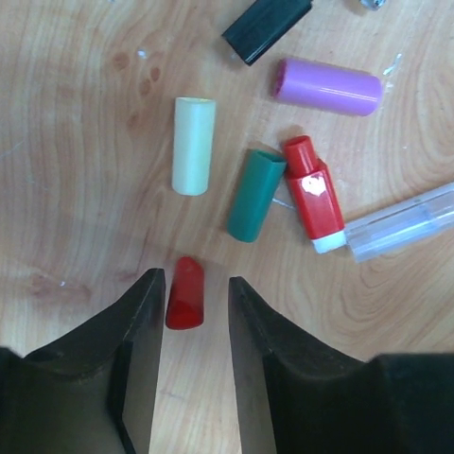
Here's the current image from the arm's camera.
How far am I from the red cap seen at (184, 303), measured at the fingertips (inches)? 0.4 inches
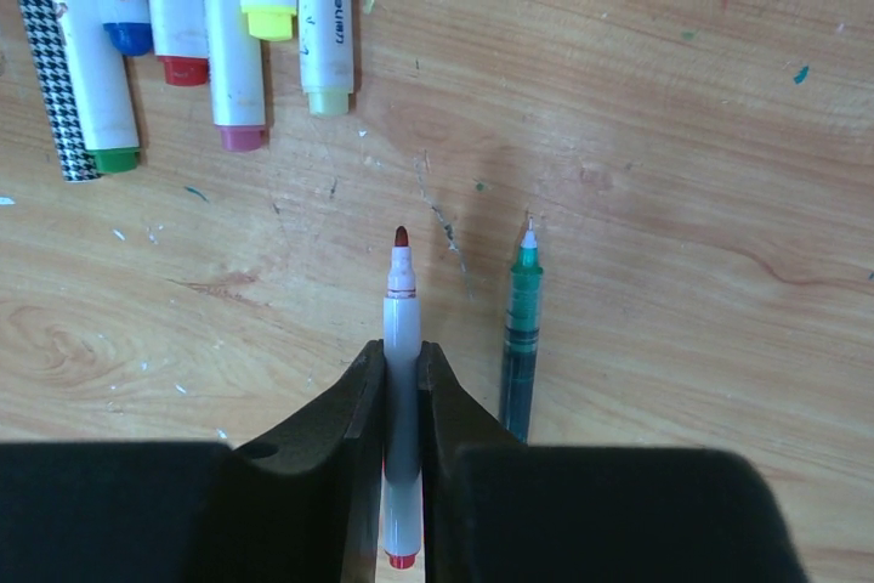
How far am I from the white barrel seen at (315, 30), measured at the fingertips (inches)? 3.4 inches
